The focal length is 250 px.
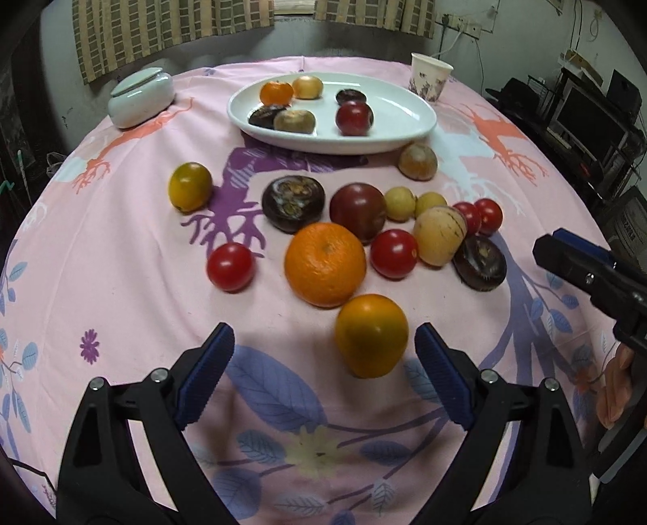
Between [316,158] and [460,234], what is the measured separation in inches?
5.86

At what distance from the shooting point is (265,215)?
0.183 meters

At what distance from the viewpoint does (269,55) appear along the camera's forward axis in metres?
0.761

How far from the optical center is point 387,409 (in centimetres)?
11.2

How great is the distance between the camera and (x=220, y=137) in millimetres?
249

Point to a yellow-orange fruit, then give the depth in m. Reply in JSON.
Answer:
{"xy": [371, 334], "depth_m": 0.108}

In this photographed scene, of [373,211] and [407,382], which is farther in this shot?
[373,211]

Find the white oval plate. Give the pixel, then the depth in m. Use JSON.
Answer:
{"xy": [404, 121], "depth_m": 0.276}

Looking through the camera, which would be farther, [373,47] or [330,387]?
[373,47]

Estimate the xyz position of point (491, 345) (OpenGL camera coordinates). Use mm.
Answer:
(113, -60, -132)

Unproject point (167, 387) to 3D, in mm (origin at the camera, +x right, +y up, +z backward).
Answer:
(-52, -44, -63)

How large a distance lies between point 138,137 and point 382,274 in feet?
1.259

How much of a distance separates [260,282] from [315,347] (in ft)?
0.178

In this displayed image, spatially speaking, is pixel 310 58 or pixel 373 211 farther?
pixel 310 58

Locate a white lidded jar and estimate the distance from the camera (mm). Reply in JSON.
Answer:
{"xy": [141, 97], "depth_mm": 265}

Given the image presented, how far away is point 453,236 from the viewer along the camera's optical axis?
137mm

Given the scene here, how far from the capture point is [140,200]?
19.0cm

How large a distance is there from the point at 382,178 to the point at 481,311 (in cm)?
14.2

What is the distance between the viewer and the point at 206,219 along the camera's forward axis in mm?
179

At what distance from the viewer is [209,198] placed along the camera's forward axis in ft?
0.632
